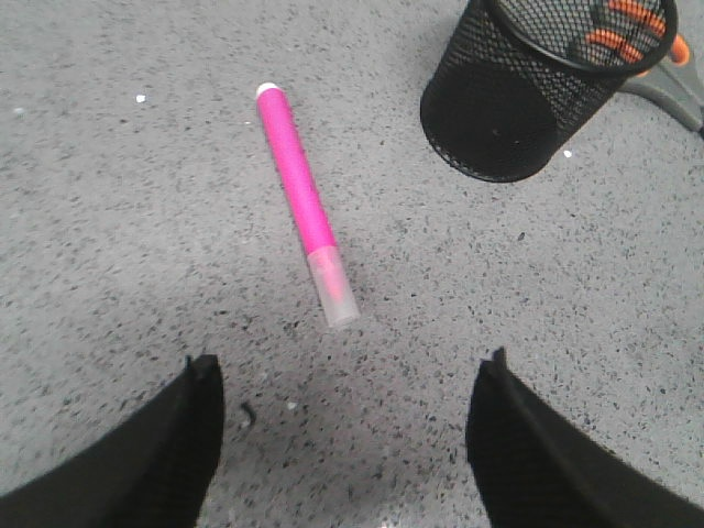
Q1. Camera distance of point (440, 66)?
A1. 28.0 centimetres

Q2. How far away from the viewer does point (188, 249) sit?
A2. 25.7 centimetres

Q3. How far do you reckon point (440, 66) is from point (295, 404)?
A3. 18.1 centimetres

Q4. From where this photo was taken, how far away is point (298, 208)?
A4. 26.2 centimetres

Q5. Please determine how far apart point (188, 249) and point (287, 164) are.
A5. 6.3 centimetres

Q6. Which is farther from the spot the photo was taken from, point (287, 164) or point (50, 404)?
A6. point (287, 164)

Q7. the depth at point (295, 404)?
A7. 23.8 centimetres

Q8. I'd like to know the distance between point (553, 85) and point (50, 404).
A8. 24.4 centimetres

